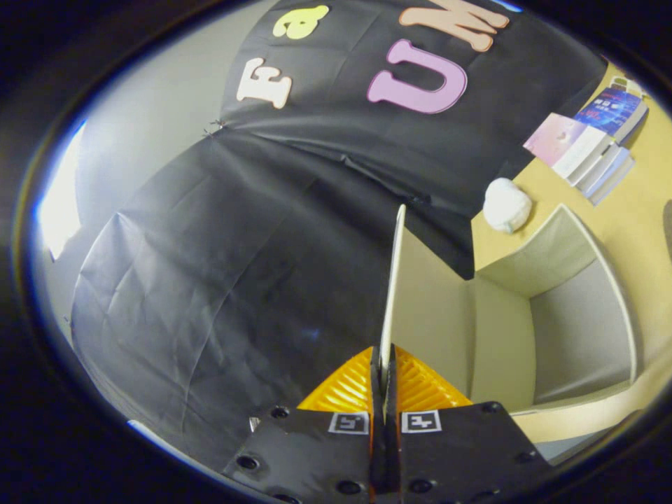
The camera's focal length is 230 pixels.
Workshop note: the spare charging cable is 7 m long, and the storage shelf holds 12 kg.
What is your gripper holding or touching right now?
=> The box's pale flap or lid
Depth to the white ball near (507, 204), please. (in inches)
=> Approx. 17.0 inches.
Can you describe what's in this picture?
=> A gripper with yellow-orange fingers is at the flap of an open, pale box on a light wooden surface, with books, a round white object and a black covering with colourful letters nearby.
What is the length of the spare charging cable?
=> The spare charging cable is 7 m long.
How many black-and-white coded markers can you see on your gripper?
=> There are two coded markers on the gripper.
Checking: how far is the spot at (219, 257) from my camera right now in inches?
=> Approx. 22.5 inches.
Looking at this photo, what's the depth of the box near (565, 315) in inches?
=> Approx. 8.4 inches.
